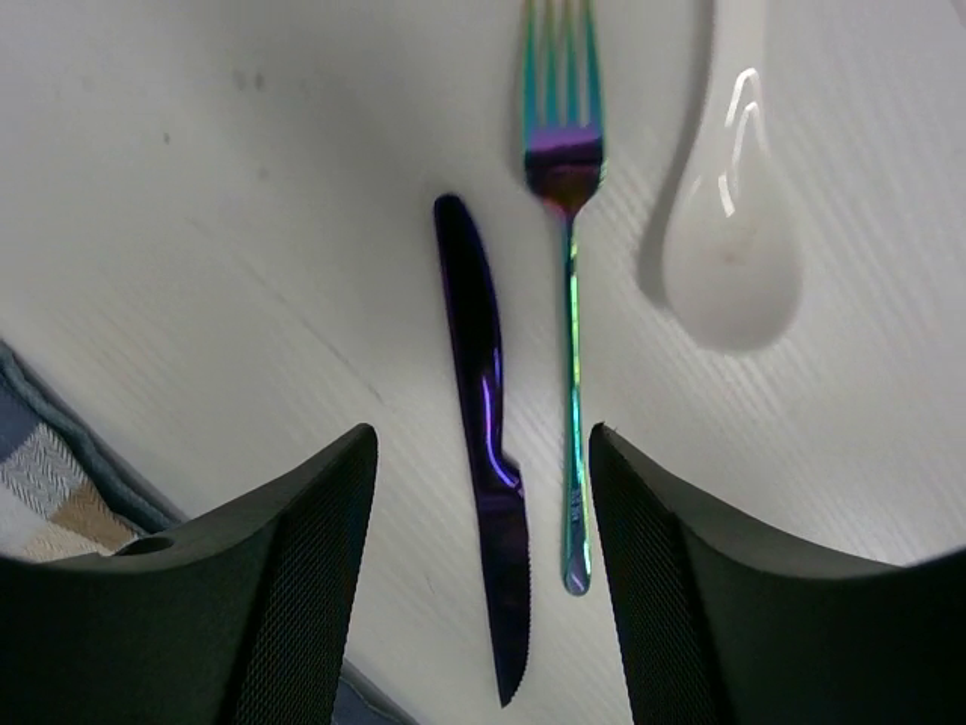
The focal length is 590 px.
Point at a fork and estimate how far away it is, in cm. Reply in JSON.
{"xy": [562, 147], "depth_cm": 16.8}
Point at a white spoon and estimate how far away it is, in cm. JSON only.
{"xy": [732, 257], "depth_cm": 18.4}
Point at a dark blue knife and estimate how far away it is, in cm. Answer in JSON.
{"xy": [468, 286], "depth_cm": 18.9}
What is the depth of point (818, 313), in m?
0.192
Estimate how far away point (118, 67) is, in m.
0.172
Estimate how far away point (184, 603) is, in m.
0.056
